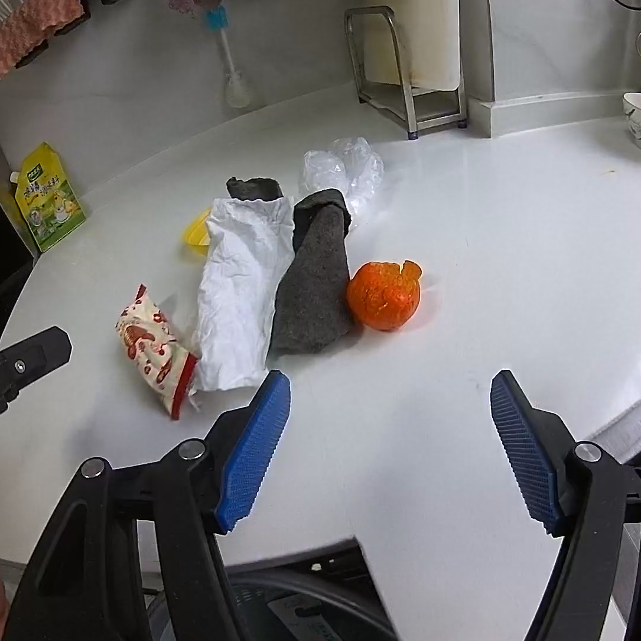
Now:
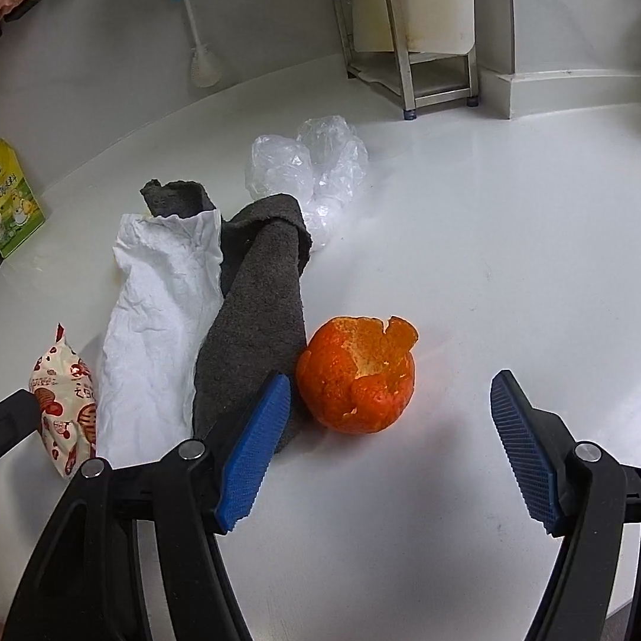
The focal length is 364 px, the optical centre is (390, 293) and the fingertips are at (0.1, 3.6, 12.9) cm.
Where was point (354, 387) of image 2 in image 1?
[385, 290]
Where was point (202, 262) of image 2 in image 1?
[278, 231]
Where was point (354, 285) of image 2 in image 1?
[377, 251]
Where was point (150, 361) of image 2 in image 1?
[238, 295]
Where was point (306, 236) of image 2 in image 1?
[348, 216]
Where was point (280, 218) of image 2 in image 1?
[332, 203]
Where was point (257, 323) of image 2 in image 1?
[321, 264]
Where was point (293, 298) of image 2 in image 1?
[342, 251]
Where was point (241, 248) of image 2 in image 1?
[306, 221]
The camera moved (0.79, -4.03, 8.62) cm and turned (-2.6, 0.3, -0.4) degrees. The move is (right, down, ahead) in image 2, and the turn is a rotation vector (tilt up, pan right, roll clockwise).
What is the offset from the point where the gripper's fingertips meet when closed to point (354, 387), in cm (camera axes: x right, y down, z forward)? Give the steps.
Match in image 1: (385, 290)
Lens distortion: small
Corrected for the turn = (385, 290) rotated by (2.6, -0.3, 0.4) degrees = (383, 273)
Disparity in y = 273 - 387 = -114 px
Pixels from centre = 273 - 293 = -20 px
Depth = (focal length * move down - pixels from centre * move ahead) / disparity = (364 * (-4.03) - (-20) * 8.62) / (-114) = (-1466.92 - (-172.4)) / (-114) = -1294.52 / (-114) = 11.4 cm
Right of the camera = (x - centre x) * depth / focal length = (354 - 390) * 11.4 / 364 = -1.1 cm
Down from the camera = (y - centre y) * depth / focal length = (387 - 293) * 11.4 / 364 = 2.9 cm
From the fingertips = (right, down, depth) - fingertips = (-1.1, 2.9, 11.4) - (0.1, 3.6, 12.9) = (-1.2, -0.7, -1.5) cm
Would closing now pinch that exact spot? maybe
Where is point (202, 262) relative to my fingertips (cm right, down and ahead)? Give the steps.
Match in image 1: (278, 231)
Lens distortion: too large to triangulate
Depth ≈ 14.9 cm
Right of the camera ≈ -8.5 cm
Down from the camera ≈ -1.4 cm
From the fingertips = (right, down, depth) - fingertips = (-8.5, -1.4, 14.9) - (0.1, 3.6, 12.9) = (-8.6, -5.0, 2.0) cm
Would closing now pinch that exact spot? no
